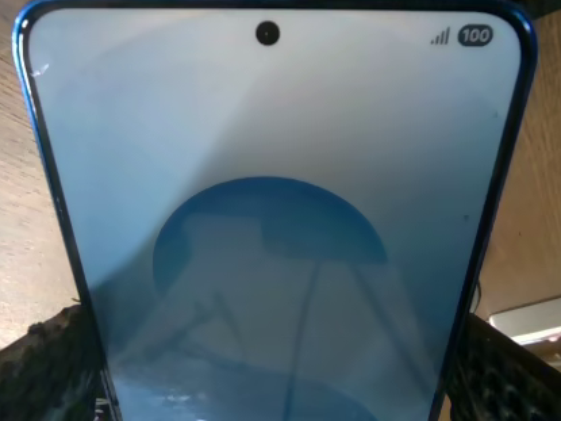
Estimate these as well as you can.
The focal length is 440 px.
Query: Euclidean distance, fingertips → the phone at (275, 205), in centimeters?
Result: 3.4
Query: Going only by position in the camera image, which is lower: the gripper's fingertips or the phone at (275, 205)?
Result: the gripper's fingertips
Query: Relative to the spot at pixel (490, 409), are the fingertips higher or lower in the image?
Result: higher
